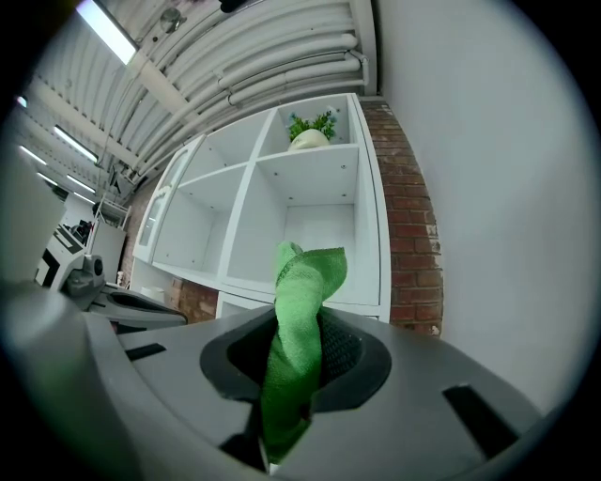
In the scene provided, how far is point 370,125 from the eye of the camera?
706mm

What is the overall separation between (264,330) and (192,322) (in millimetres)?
888

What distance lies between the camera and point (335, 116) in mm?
319

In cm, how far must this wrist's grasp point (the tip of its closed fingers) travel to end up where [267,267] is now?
32.0

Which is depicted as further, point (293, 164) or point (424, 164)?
point (424, 164)

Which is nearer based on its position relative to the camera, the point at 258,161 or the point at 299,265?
the point at 299,265

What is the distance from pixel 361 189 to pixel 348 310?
0.253 metres

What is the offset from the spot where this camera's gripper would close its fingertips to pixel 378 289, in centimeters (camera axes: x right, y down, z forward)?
(11.7, 2.4, 7.8)

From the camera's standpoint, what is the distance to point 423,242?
44.7cm

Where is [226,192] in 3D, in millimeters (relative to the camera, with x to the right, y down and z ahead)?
(-289, -171, 493)

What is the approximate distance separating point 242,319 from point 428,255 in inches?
24.43

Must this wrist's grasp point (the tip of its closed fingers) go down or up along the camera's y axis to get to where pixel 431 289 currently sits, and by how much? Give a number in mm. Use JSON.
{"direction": "down", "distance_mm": 137}

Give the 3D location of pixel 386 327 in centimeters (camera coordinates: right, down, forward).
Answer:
(4.8, 5.2, 6.7)

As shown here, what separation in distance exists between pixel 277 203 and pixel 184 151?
2.129 ft

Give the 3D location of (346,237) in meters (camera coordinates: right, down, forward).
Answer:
(0.145, 0.001, 0.462)

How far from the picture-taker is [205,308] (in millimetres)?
599

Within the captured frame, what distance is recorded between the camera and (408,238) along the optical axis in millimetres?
471

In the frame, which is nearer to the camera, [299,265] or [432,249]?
[299,265]

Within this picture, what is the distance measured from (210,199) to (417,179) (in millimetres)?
940

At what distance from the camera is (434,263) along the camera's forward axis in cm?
41.3

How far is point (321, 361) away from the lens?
0.274 feet

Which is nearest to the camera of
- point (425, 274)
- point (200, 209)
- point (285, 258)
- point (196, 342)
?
point (196, 342)

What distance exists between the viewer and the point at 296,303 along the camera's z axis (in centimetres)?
8.4

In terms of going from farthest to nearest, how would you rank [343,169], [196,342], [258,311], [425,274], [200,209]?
[200,209], [425,274], [343,169], [258,311], [196,342]

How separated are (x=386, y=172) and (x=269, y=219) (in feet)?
1.902

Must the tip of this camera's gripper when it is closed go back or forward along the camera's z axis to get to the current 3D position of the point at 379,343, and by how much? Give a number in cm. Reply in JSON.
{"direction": "back", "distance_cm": 5.3}

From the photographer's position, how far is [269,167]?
0.362m
